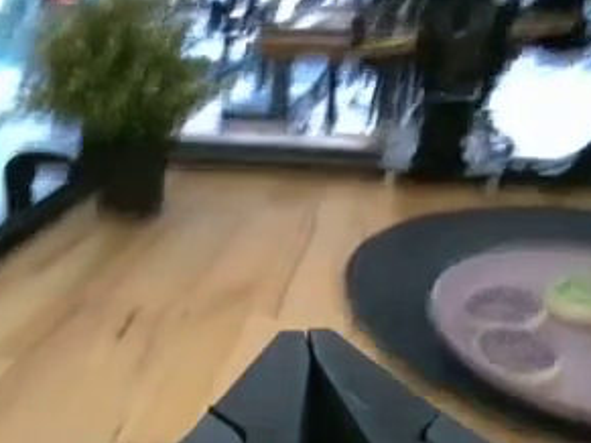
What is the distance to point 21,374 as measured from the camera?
0.39 meters

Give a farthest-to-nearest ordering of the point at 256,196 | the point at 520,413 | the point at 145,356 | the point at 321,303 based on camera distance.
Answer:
the point at 256,196, the point at 321,303, the point at 145,356, the point at 520,413

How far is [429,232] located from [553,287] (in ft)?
0.51

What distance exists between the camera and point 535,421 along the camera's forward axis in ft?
1.18

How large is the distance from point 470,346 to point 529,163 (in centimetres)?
38.7

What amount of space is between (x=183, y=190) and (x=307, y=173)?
0.481 ft

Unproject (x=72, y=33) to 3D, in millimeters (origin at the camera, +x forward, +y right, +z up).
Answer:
(539, -186, 155)

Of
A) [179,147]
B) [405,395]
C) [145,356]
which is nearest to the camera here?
[405,395]

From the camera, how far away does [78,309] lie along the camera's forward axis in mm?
466

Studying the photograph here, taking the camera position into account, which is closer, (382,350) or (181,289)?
(382,350)

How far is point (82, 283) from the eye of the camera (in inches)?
19.86

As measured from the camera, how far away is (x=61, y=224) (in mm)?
617

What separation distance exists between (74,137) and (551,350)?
42.3 cm

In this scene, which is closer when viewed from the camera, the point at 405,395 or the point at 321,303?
the point at 405,395

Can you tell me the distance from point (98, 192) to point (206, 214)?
106mm

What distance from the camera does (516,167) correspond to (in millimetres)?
726

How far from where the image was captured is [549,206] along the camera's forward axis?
0.67 metres

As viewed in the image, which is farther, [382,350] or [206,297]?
[206,297]

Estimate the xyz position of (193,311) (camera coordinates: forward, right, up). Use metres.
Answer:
(0.468, -0.074, -0.065)

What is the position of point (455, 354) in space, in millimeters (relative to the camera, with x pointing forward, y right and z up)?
(412, 99, -83)

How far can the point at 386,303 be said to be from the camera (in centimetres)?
48.1

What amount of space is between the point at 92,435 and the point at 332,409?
296 millimetres

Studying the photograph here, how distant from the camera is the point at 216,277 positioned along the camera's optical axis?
52.2 centimetres
